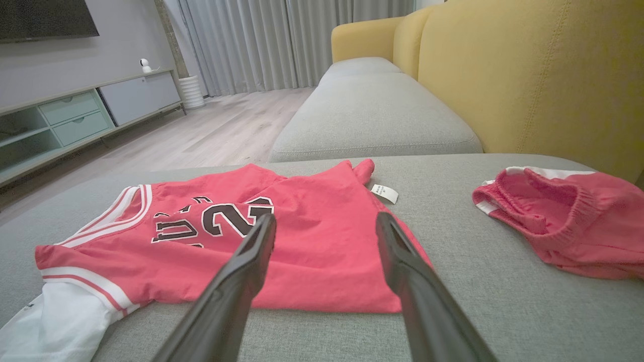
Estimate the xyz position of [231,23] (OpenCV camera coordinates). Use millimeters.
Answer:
(-1233, -2402, 3276)

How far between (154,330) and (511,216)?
0.351 m

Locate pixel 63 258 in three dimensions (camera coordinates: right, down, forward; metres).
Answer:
(-0.286, 0.064, 0.259)

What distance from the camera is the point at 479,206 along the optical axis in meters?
0.287

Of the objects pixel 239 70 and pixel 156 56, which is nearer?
pixel 156 56

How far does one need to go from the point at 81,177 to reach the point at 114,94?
2.700 ft

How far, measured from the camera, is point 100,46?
2.153 m

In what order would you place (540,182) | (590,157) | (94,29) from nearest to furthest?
(540,182), (590,157), (94,29)

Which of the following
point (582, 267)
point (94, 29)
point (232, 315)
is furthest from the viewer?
point (94, 29)

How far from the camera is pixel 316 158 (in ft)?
2.059

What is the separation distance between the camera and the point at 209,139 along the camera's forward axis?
1.984m

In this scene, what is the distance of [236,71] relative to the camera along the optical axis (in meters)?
3.621

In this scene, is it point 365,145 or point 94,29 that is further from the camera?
point 94,29

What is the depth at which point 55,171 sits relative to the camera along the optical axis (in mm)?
1791

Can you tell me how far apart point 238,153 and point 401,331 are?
5.317 ft

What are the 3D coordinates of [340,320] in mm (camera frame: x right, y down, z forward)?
(15, 96, 198)

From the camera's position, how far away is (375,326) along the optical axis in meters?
0.191

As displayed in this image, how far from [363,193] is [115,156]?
234.6cm

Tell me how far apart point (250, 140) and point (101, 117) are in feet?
4.110

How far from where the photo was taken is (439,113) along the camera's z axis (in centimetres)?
68.9

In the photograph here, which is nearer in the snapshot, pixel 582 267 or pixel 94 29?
pixel 582 267

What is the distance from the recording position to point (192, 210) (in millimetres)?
282

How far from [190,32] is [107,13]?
4.351 ft
